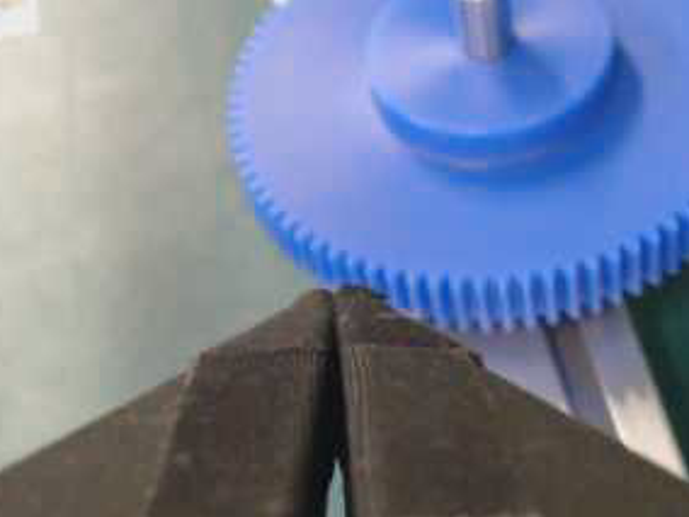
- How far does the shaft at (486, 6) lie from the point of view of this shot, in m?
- About 0.330 metres.
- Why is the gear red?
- The gear is not red; it is blue.
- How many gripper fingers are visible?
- Two
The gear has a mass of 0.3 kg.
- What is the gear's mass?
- The gear's mass is 0.3 kg.
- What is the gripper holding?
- Nothing
